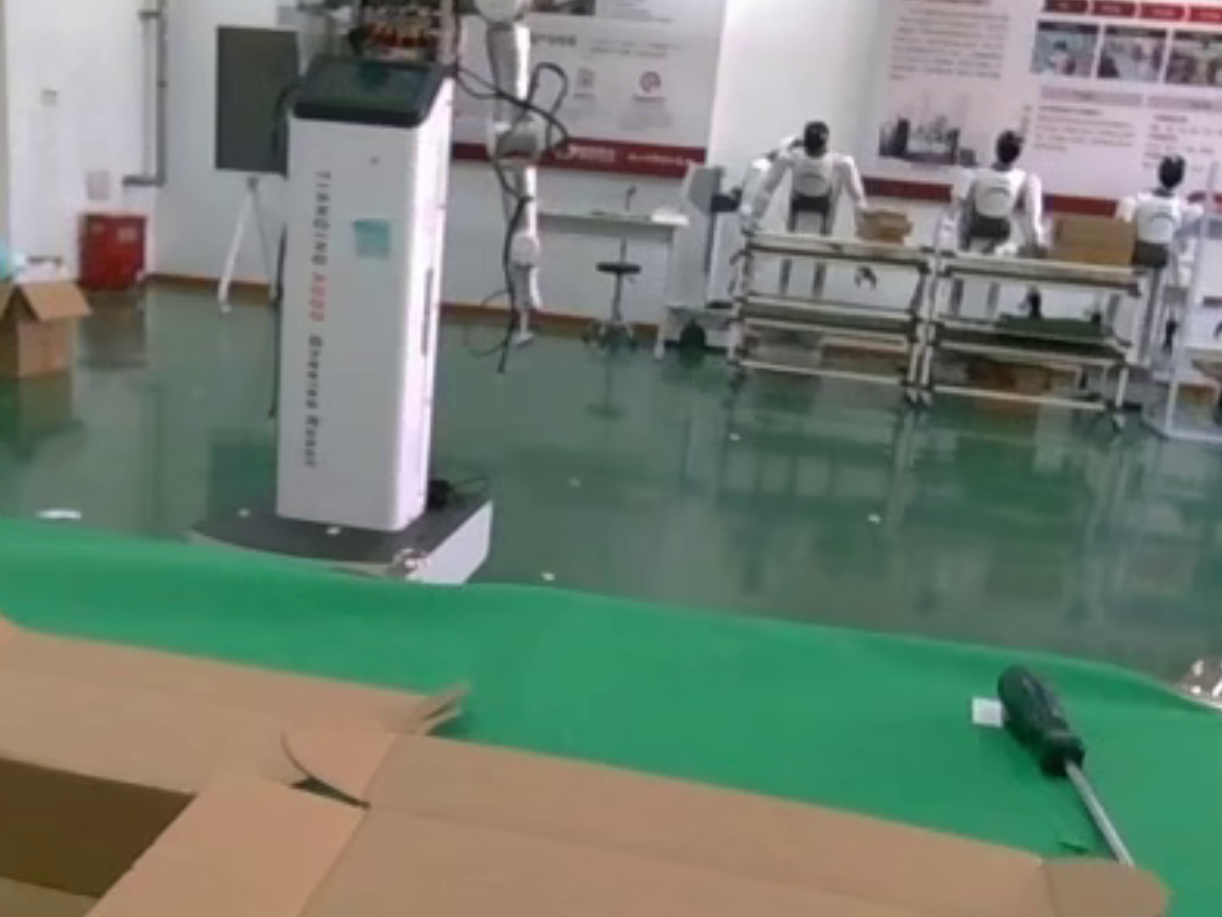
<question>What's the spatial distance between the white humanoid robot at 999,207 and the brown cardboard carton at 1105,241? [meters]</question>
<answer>0.570 m</answer>
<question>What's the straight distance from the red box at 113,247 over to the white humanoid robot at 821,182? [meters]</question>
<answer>3.915 m</answer>
